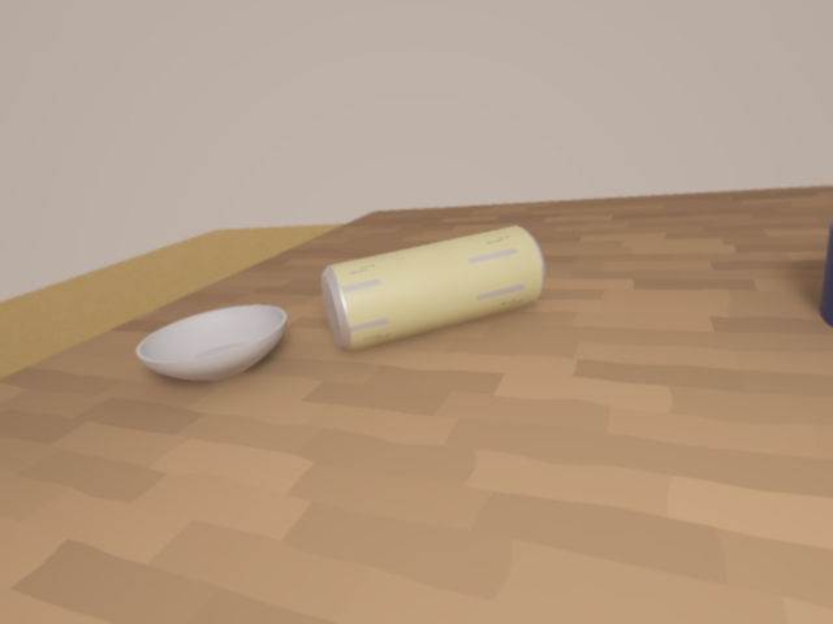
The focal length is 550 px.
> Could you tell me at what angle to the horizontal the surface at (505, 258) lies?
about 56 deg
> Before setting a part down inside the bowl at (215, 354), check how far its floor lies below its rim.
about 1.9 centimetres
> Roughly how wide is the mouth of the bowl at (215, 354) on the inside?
about 8.2 centimetres
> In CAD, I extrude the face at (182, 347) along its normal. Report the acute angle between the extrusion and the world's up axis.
about 40 deg
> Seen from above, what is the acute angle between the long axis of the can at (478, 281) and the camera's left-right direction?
about 20 deg
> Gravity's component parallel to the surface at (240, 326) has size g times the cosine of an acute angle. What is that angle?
about 46 deg
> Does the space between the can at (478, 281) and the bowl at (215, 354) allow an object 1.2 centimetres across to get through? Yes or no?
yes
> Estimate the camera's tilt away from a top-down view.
about 70 deg
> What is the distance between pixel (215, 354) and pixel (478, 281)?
about 17.0 centimetres
